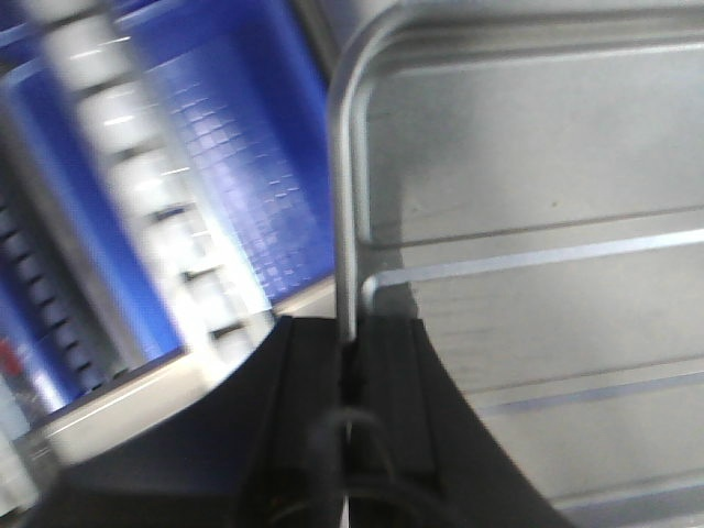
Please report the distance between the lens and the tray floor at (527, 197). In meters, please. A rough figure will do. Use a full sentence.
The z-distance from the camera to the tray floor at (527, 197) is 0.13 m.
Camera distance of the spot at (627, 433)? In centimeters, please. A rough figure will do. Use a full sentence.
Measured from the camera, the spot at (627, 433) is 16 cm away.
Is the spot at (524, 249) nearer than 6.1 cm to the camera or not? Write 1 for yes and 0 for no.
0
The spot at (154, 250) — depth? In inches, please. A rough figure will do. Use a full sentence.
The range from the camera to the spot at (154, 250) is 11 in.
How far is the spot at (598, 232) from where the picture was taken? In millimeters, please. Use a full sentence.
Looking through the camera, the spot at (598, 232) is about 136 mm away.
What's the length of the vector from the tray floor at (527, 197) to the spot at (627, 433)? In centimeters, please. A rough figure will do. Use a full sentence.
The direct distance between the tray floor at (527, 197) and the spot at (627, 433) works out to 9 cm.
